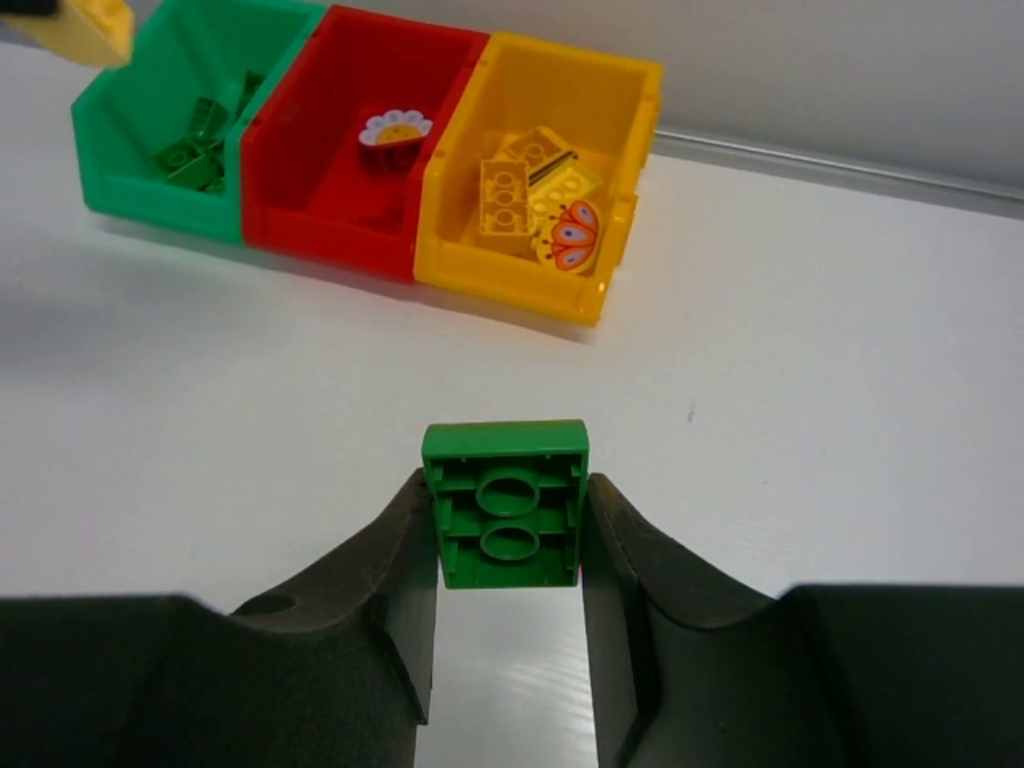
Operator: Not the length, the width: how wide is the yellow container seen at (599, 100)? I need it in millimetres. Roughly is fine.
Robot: 121
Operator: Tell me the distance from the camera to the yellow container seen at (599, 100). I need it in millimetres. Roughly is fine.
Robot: 440
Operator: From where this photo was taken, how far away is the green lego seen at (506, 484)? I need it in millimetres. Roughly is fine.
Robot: 133
